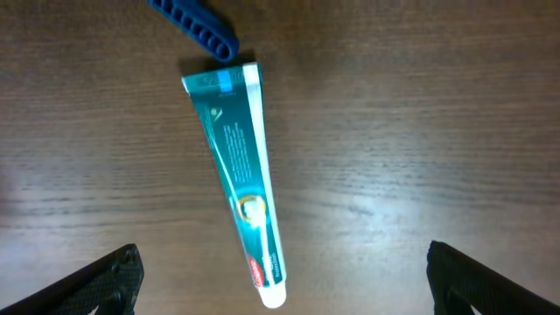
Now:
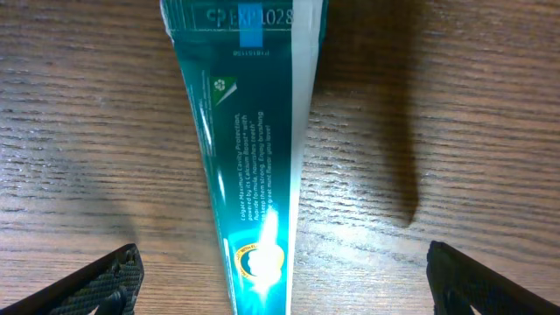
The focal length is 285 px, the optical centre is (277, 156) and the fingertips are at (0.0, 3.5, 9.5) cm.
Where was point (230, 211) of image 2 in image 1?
[229, 179]
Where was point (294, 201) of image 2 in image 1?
[265, 170]
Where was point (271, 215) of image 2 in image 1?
[253, 179]
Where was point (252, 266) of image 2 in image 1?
[247, 212]
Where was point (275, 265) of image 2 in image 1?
[261, 211]
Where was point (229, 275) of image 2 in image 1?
[236, 221]
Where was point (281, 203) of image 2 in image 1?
[257, 171]
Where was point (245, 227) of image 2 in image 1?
[239, 187]
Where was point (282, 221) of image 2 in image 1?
[259, 182]
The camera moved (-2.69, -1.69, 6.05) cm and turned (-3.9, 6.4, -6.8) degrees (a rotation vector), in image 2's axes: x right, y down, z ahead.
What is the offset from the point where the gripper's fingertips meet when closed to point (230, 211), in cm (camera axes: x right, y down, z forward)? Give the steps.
Match in image 1: (229, 179)
Lens distortion: small
Without the rotation = (229, 179) rotated by (3.9, -6.4, 6.8) degrees = (194, 152)
Shift in y = 152 − 211 = -59 px
Pixels from centre = 152 − 156 = -4 px
Depth = (focal length × move down − pixels from centre × move ahead) / shift = (285 × (-1.69) − (-4) × 6.05) / (-59) = (-481.65 − (-24.2)) / (-59) = -457.45 / (-59) = 7.8 cm
Right of the camera = (x − centre x) × depth / focal length = (230 − 277) × 7.8 / 285 = -1.3 cm
Down from the camera = (y − centre y) × depth / focal length = (211 − 156) × 7.8 / 285 = 1.5 cm
From the fingertips = (right, down, depth) − fingertips = (-1.3, 1.5, 7.8) − (0.0, 3.5, 9.5) = (-1.3, -2.0, -1.7) cm
Would closing now pinch that exact spot? no
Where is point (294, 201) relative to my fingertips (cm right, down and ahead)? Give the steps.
Match in image 1: (265, 170)
Lens distortion: small
Without the rotation = (265, 170) rotated by (3.9, -6.4, 6.8) degrees = (232, 147)
Shift in x = 232 − 294 = -62 px
Pixels from centre = 232 − 277 = -45 px
Depth = (focal length × move right − pixels from centre × move ahead) / shift = (285 × (-2.69) − (-45) × 6.05) / (-62) = (-766.65 − (-272.25)) / (-62) = -494.4 / (-62) = 8.0 cm
Right of the camera = (x − centre x) × depth / focal length = (294 − 277) × 8.0 / 285 = 0.5 cm
Down from the camera = (y − centre y) × depth / focal length = (201 − 156) × 8.0 / 285 = 1.3 cm
From the fingertips = (right, down, depth) − fingertips = (0.5, 1.3, 8.0) − (0.0, 3.5, 9.5) = (0.5, -2.2, -1.5) cm
Would closing now pinch that exact spot? no
